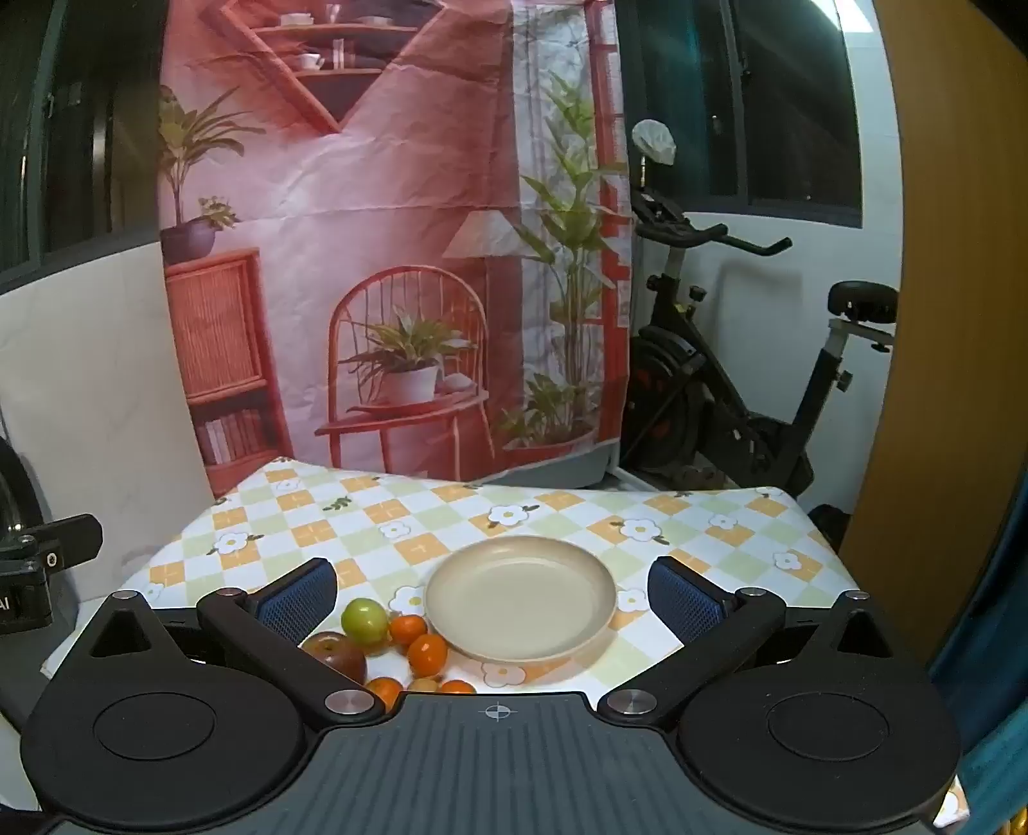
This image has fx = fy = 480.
Operator: i wonder if the beige plate at 505,598 is wider than 0.4 metres
Robot: nope
Operator: Which is more close to camera, the green apple at 365,622 or the beige plate at 505,598?
Robot: the green apple
